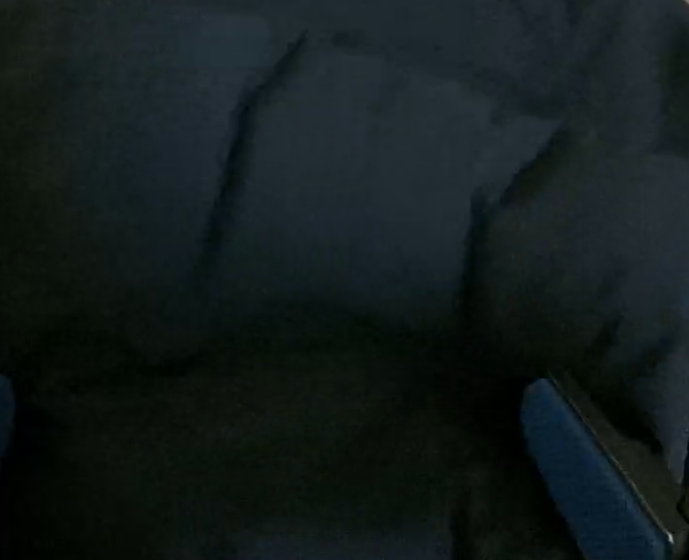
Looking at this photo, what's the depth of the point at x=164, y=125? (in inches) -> About 4.4 inches.
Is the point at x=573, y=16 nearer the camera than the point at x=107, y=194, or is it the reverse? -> The point at x=107, y=194.
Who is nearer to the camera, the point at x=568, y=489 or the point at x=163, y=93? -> The point at x=568, y=489.
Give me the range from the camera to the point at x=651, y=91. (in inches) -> About 6.5 inches.
